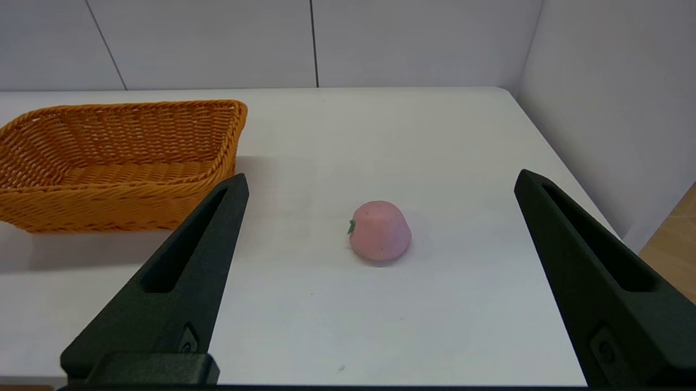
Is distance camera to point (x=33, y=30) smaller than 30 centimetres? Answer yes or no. No.
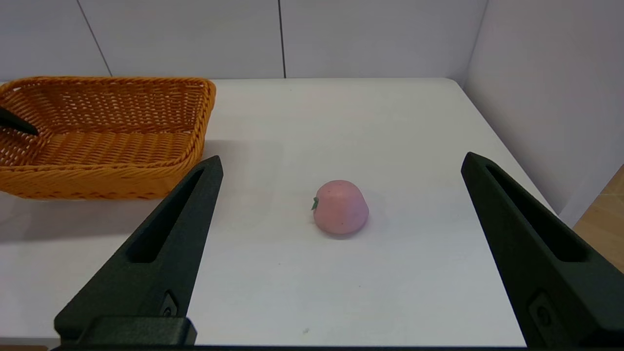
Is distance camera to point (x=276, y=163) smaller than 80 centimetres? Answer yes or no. Yes.
